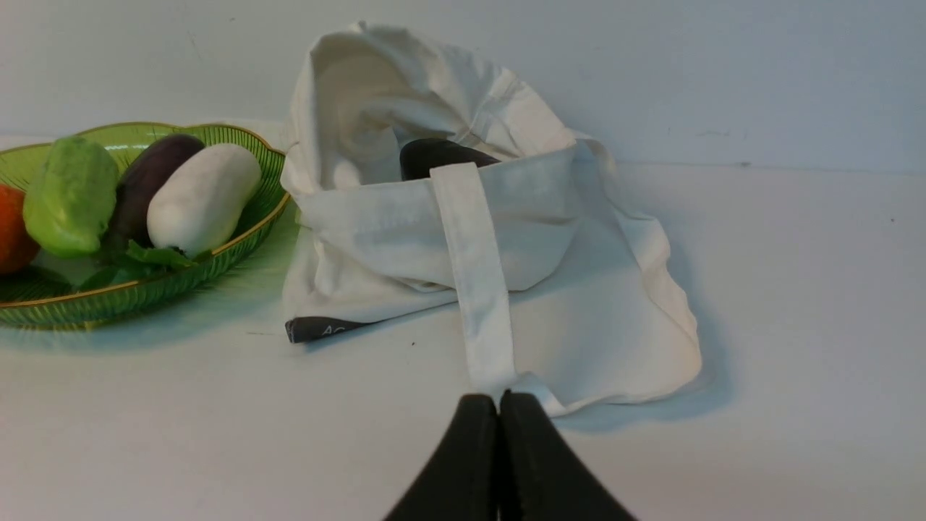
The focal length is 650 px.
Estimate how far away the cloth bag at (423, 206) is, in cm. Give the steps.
Actual span: about 24.4 cm
Edges: (284, 167), (669, 275)
Span in pixels = sqrt((669 - 284)^2 + (275 - 167)^2) = 400 px
Distance from the camera = focal length * actual span / span in pixels = 650 * 24.4 / 400 = 39.6 cm
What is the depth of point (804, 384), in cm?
34.2
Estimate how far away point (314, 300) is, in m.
0.373
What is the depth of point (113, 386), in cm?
32.8
